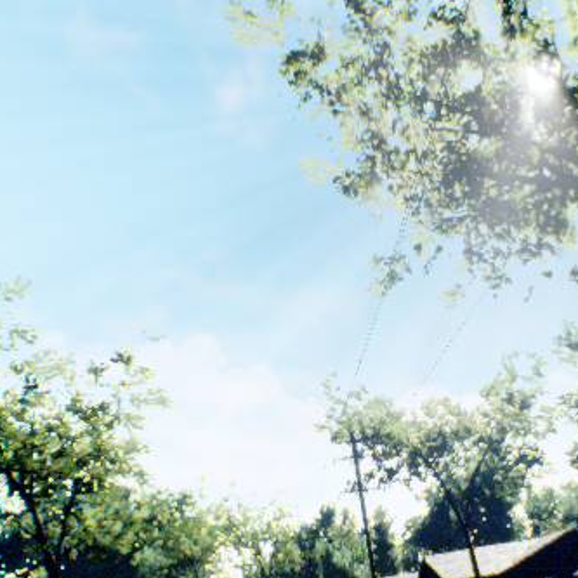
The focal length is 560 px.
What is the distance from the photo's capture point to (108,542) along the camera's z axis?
37509 millimetres

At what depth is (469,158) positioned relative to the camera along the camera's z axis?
443 inches

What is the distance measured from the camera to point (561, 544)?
38015 mm

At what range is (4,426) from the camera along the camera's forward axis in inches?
1373

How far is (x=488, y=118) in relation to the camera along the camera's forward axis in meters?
10.5

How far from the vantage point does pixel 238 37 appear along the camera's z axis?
1257cm

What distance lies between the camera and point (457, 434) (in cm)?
3561

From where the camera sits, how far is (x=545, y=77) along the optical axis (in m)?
11.1

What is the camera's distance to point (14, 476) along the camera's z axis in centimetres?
3495
